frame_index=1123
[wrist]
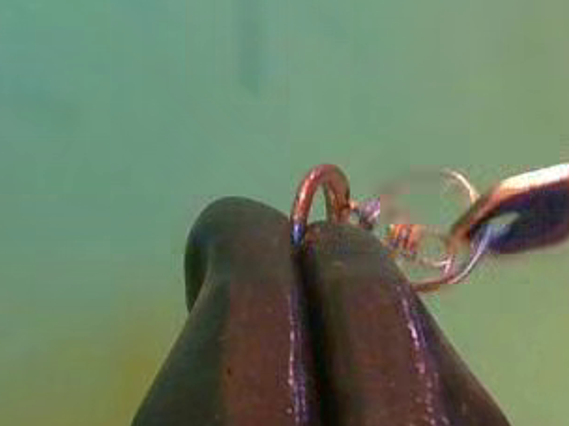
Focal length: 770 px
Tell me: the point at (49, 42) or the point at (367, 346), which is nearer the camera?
the point at (367, 346)
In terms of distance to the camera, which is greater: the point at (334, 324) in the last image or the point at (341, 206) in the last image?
the point at (341, 206) in the last image
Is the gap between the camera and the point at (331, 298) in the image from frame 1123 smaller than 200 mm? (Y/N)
Y
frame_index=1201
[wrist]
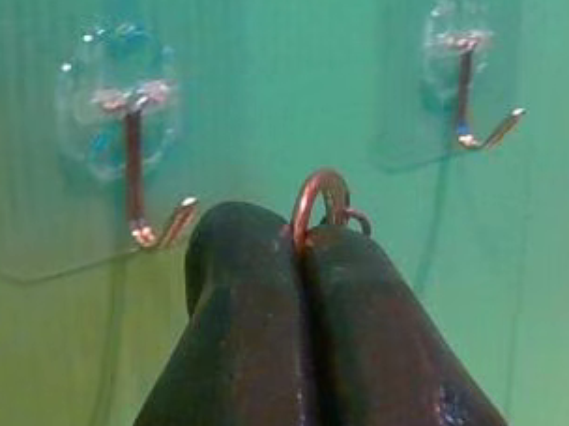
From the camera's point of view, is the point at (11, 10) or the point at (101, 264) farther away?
the point at (101, 264)
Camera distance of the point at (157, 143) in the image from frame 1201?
157 mm
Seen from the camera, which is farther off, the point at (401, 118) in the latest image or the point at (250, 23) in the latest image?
the point at (401, 118) in the latest image
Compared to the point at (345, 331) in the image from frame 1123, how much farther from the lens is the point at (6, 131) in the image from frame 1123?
92 mm
